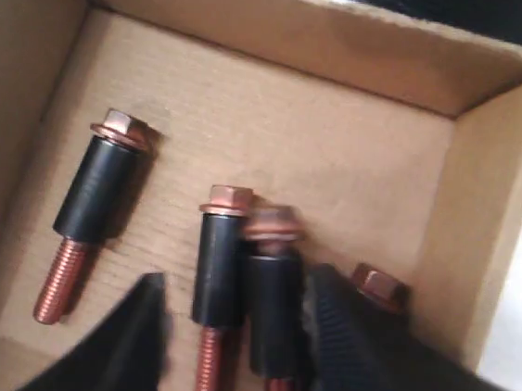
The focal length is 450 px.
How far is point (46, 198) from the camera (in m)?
0.147
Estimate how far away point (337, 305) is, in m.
0.088
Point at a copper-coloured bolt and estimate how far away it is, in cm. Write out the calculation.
Position in the image: (380, 287)
Endpoints: (354, 273), (407, 303)
Span in pixels = sqrt((407 - 354)**2 + (303 - 273)**2) = 61 px
Real span ~ 1.8 cm
Distance from the camera = focal length * real span / span in pixels = 450 * 1.8 / 61 = 13.3 cm
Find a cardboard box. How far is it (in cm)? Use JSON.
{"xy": [367, 117], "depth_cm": 14.1}
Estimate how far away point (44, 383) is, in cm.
6.4
